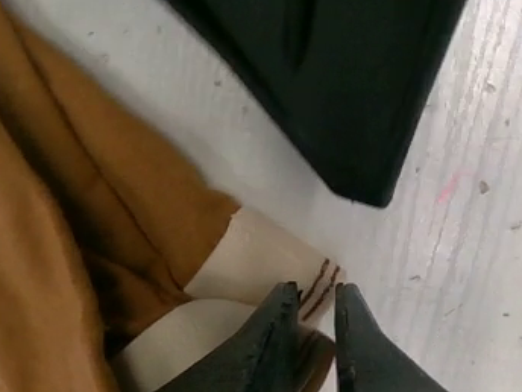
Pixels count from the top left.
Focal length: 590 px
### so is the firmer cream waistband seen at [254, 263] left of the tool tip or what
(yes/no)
Yes.

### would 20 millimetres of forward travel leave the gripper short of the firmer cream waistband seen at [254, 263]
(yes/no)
No.

